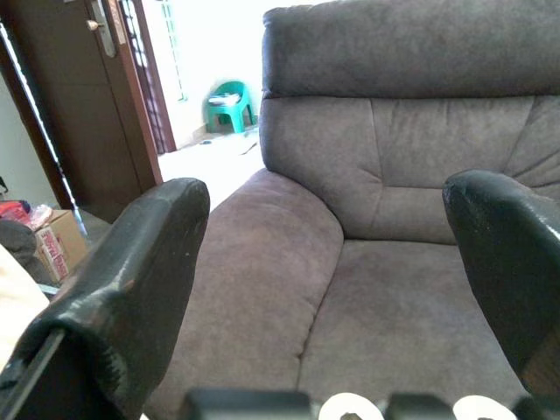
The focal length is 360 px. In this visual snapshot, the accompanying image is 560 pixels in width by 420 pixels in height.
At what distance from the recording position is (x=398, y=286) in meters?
0.63

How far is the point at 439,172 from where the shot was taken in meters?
0.73

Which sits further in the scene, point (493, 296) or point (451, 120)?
point (451, 120)

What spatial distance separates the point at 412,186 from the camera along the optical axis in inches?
29.74

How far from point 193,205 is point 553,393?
0.266ft

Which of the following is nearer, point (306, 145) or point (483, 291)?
point (483, 291)

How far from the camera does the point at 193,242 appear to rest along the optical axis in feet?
0.28

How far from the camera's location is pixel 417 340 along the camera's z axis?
20.26 inches

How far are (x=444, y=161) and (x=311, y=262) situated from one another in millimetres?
357

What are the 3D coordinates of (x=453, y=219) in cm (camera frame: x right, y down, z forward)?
(4.8, 0.5, 9.7)

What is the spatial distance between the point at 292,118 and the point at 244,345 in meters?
0.53

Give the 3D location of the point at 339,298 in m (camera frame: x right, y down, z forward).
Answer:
(0.104, 0.172, 0.623)

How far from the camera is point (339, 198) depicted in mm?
789

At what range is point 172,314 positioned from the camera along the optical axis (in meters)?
0.08

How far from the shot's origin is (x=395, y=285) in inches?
24.76

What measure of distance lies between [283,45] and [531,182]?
1.943 feet

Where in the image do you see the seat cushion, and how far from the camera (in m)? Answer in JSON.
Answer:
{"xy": [411, 314], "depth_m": 0.558}
